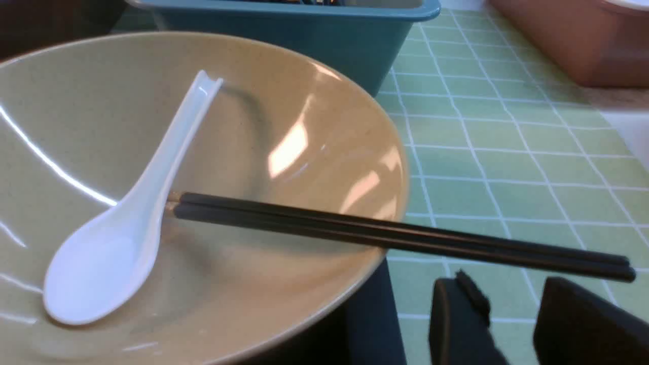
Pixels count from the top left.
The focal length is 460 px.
> Point (458, 34) is less than 50 inches from camera, true? True or false?
true
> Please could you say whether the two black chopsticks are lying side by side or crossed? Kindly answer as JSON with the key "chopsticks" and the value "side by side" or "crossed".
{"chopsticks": "side by side"}
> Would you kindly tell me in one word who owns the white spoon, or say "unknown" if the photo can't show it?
Unknown
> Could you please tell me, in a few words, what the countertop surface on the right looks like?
Green tiles with pale grout lines
> Work out how far the tan plate at (304, 101) is from the glossy white spoon at (127, 238). (Unit: inches)
5 inches
> Is the tan plate at (304, 101) further back in the scene than point (581, 92)? True or false?
false
> Depth to the glossy white spoon at (127, 238), please. (Unit: inches)
9 inches
